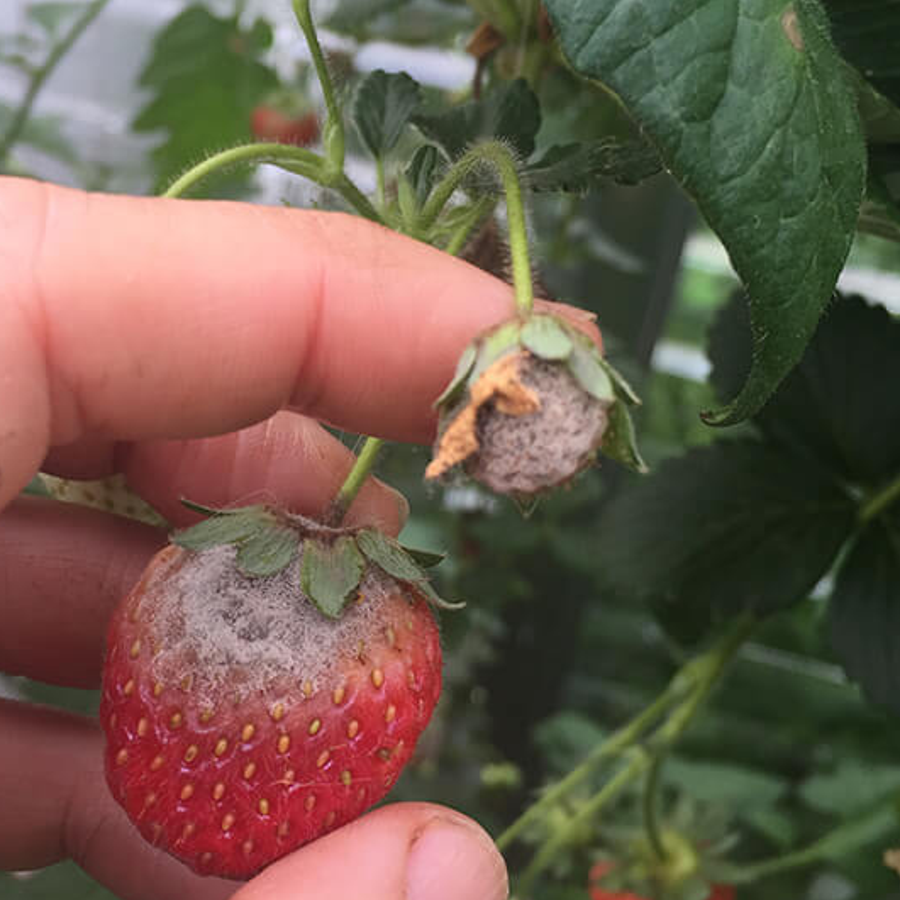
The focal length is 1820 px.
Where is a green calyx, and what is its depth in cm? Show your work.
Location: (311, 553)
Endpoints: (175, 533), (460, 604)
Apparent size = sqrt((460 - 175)**2 + (604 - 533)**2) = 294 px
Actual size ~ 2.9 cm
Distance = focal length * actual size / apparent size = 1820 * 2.9 / 294 = 18.0 cm
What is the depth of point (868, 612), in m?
0.238
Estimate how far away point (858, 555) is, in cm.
24.3
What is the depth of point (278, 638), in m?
0.179
